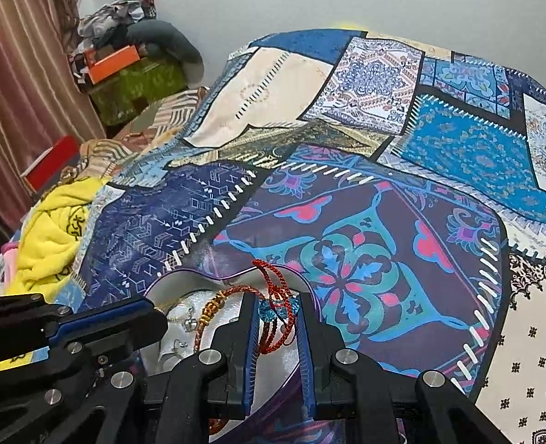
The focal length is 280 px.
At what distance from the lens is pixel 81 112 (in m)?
1.393

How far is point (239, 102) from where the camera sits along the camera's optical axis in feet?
1.582

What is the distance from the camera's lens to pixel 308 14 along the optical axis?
3.522 feet

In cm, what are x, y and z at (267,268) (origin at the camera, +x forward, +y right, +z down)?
(15.3, -0.3, 2.5)

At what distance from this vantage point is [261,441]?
0.385 ft

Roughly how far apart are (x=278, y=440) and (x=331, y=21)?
4.705 ft

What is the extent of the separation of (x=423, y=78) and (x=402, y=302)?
0.479 metres

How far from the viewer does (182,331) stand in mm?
143

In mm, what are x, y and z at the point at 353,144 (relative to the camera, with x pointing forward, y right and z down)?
(287, 85, -83)

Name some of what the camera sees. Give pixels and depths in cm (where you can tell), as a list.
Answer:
- yellow blanket [51, 241]: 38.2 cm
- braided red-gold bracelet [208, 315]
- blue bead [274, 315]: 12.2 cm

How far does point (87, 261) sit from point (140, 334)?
0.753ft

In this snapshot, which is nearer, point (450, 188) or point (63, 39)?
point (450, 188)

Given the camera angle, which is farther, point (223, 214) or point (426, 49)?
point (426, 49)

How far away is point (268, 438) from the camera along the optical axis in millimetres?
118

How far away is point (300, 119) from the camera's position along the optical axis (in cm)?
44.3

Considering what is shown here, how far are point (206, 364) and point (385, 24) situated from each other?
1.386m

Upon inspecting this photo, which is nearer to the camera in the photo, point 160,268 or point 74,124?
point 160,268

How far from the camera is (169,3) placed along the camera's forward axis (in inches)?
48.32
